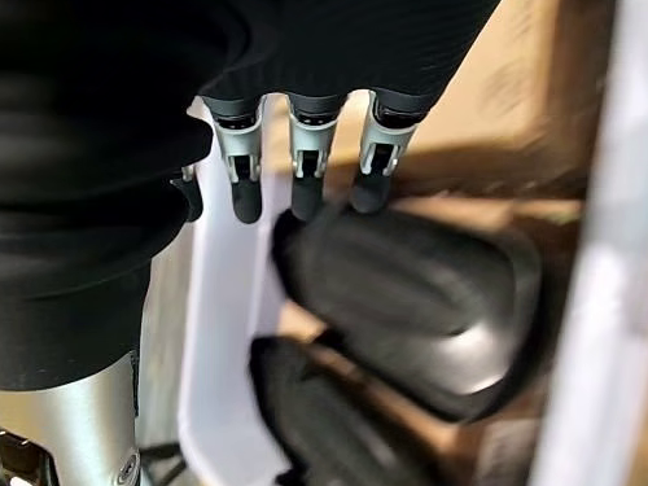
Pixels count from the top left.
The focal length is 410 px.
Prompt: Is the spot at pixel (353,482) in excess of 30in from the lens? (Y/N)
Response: N.

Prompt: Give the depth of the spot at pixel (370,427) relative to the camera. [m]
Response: 0.330

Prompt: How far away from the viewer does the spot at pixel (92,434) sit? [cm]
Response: 6.7

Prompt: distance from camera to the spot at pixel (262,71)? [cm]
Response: 8.4

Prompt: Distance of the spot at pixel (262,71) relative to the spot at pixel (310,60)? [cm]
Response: 1.0

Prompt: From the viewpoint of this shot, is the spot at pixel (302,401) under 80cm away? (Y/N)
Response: Y.

